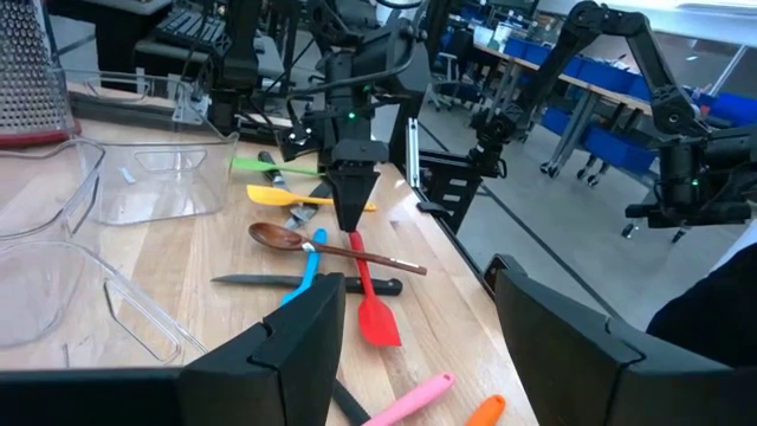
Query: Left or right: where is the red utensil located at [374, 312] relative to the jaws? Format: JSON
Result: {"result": "left"}
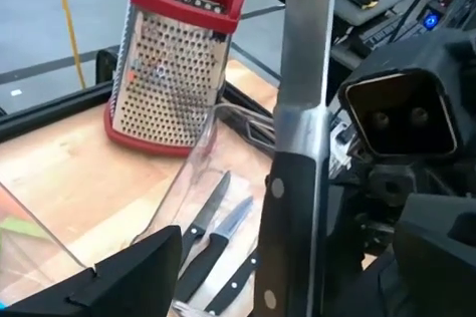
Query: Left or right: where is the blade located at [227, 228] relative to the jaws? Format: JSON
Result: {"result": "left"}
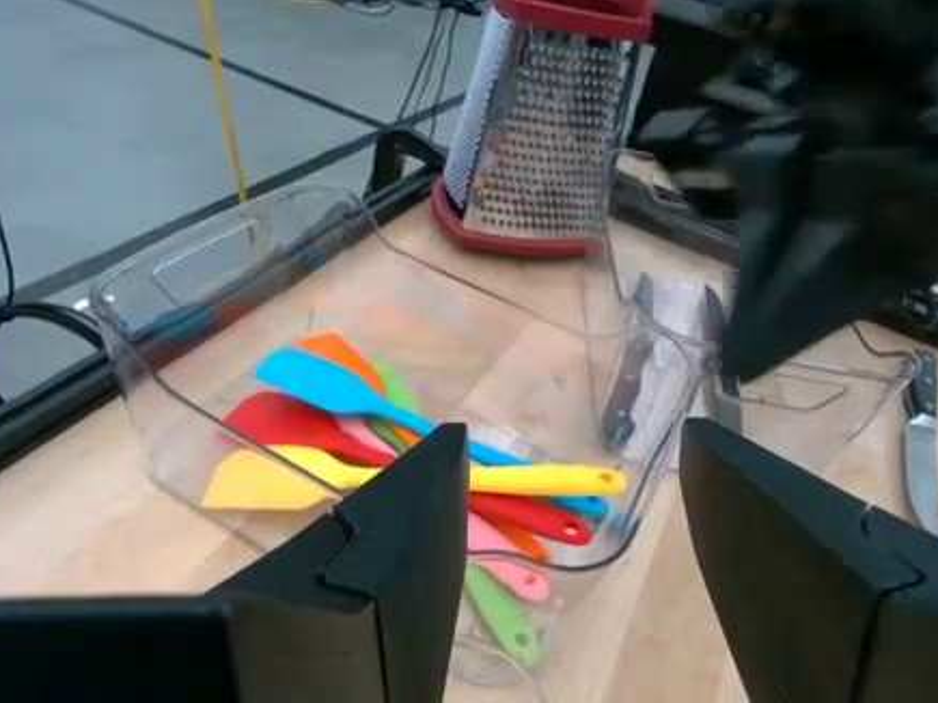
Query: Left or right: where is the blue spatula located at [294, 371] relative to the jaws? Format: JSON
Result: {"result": "left"}
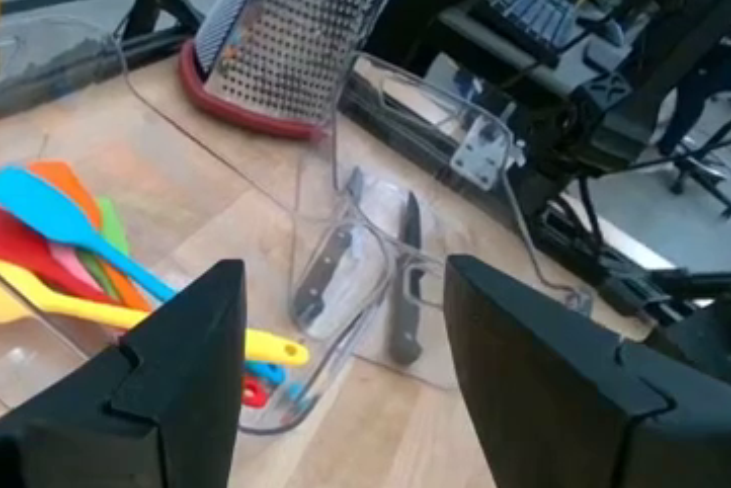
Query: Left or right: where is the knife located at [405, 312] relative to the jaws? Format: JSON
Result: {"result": "right"}
